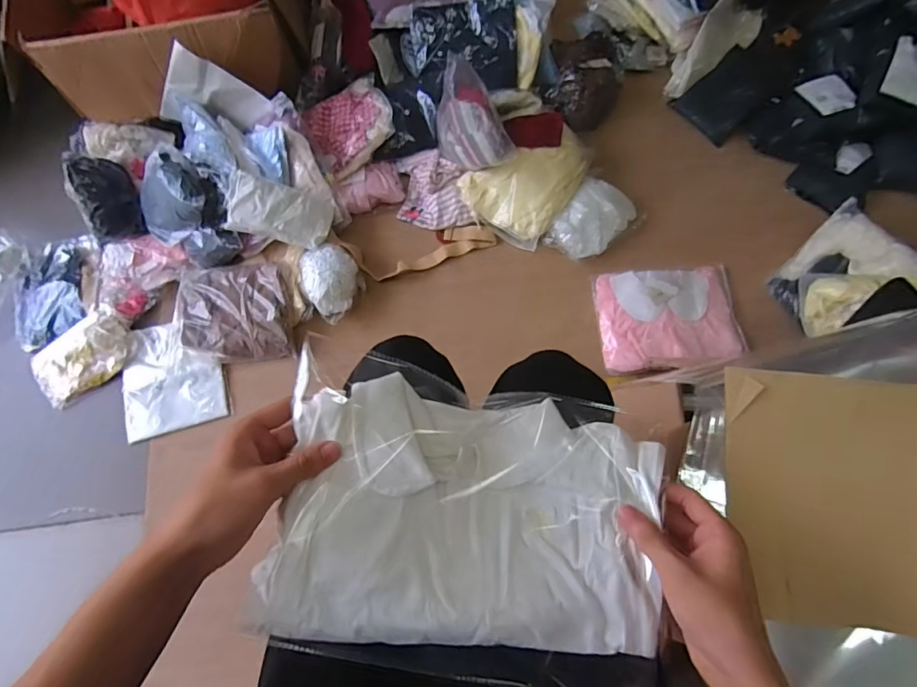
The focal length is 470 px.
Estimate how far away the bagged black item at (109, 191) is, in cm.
115.6
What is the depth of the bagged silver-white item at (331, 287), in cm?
111.0
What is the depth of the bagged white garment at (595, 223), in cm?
117.0
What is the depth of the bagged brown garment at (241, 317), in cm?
108.7
